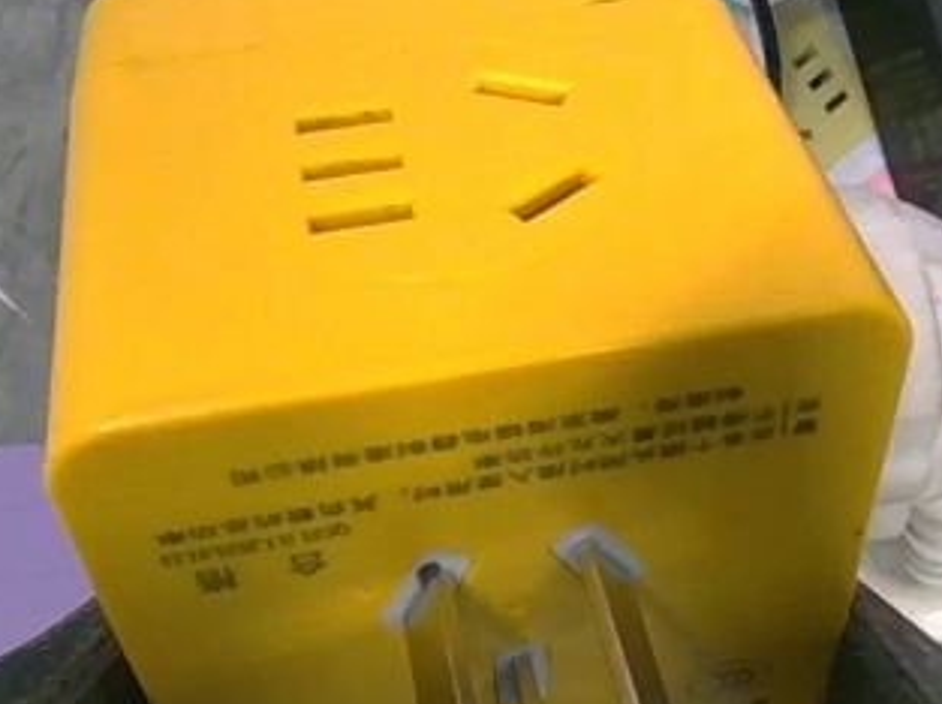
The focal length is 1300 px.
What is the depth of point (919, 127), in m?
0.286
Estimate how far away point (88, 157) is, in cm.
9.8
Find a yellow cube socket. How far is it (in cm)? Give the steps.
Location: (489, 326)
Edges: (49, 433), (906, 326)
Apparent span = sqrt((906 - 49)**2 + (433 - 326)**2) = 864 px
Real span ~ 5.7 cm
Distance = focal length * real span / apparent span = 1300 * 5.7 / 864 = 8.6 cm
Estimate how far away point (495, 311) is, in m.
0.087
